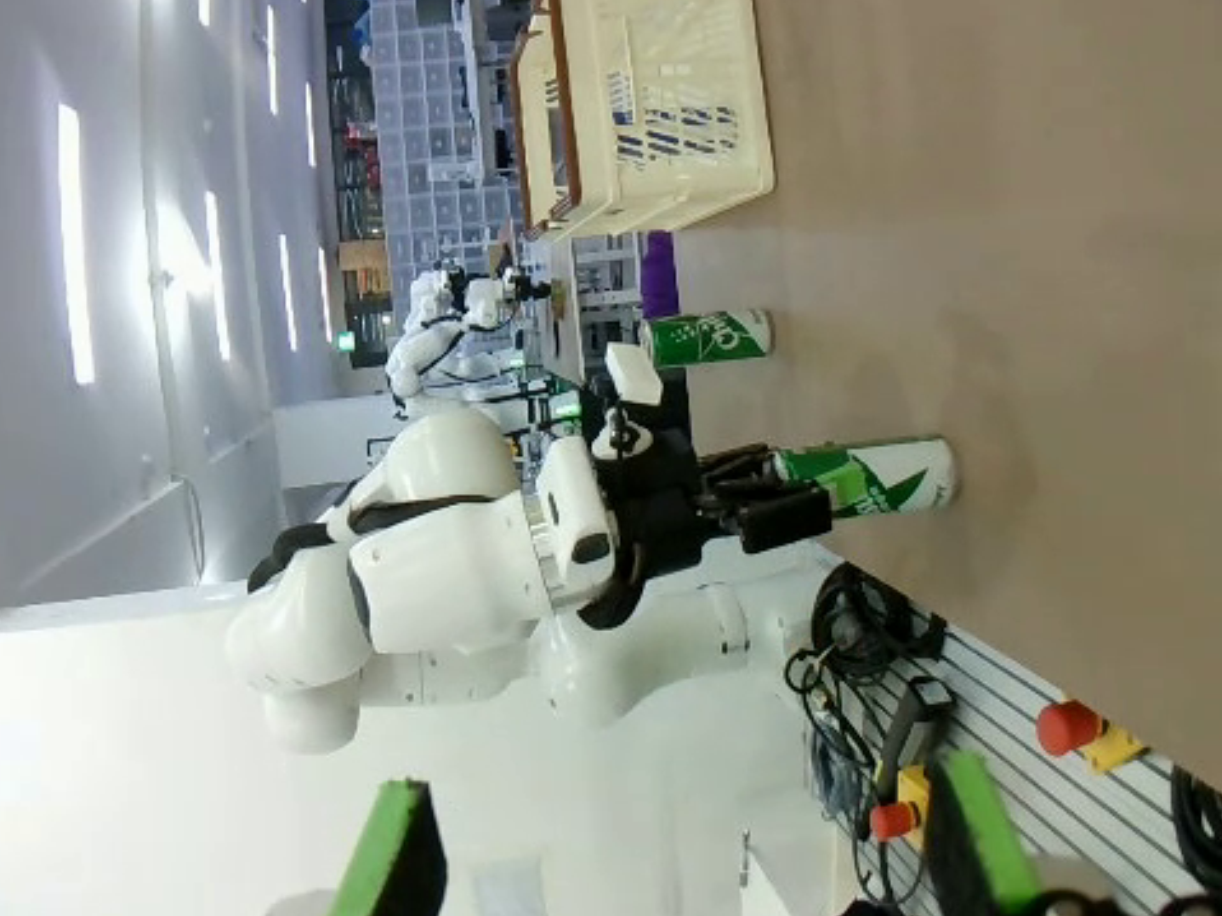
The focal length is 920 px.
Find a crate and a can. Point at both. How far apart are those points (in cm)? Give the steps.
Crate: at (639, 98), depth ≈ 82.6 cm
Can: at (881, 475), depth ≈ 61.7 cm
Offset across the image ≈ 39.8 cm
Depth offset = 82.6 - 61.7 = 20.9 cm
Distance = √(offset across the image² + depth offset²) = √(39.8² + 20.9²) = 45.0 cm
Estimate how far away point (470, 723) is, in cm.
208.0
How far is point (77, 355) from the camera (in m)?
2.931
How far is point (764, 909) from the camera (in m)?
1.315
